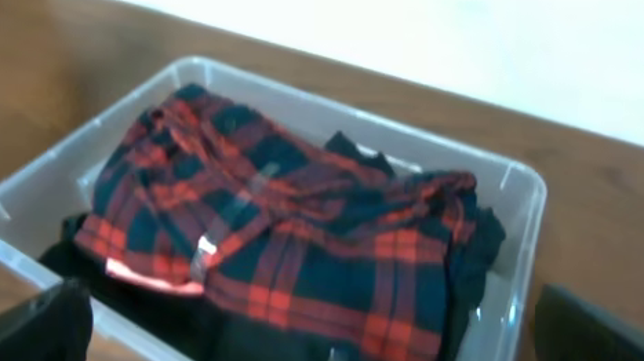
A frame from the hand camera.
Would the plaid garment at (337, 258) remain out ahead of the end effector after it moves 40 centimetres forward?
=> No
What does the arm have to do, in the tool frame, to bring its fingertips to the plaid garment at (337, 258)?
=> It's 1.7 centimetres to the right, 12.5 centimetres down and 18.3 centimetres forward in the gripper's frame.
